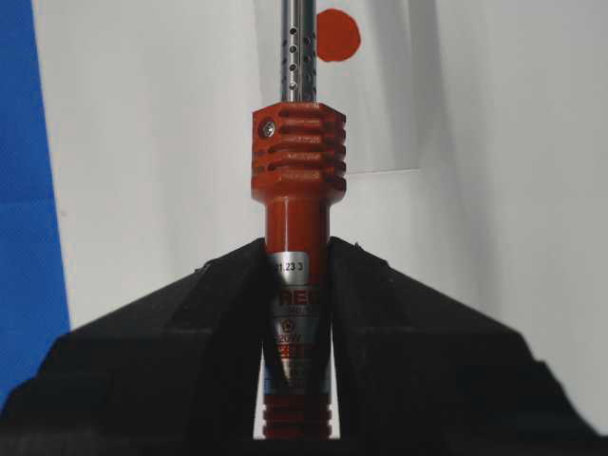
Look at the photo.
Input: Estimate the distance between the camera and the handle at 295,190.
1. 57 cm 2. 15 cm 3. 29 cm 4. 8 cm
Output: 2
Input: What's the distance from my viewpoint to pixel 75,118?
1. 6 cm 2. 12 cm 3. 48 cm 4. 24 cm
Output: 4
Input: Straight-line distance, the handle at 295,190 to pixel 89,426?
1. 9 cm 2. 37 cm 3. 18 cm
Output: 1
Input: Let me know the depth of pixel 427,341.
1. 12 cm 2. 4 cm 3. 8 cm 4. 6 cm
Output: 3
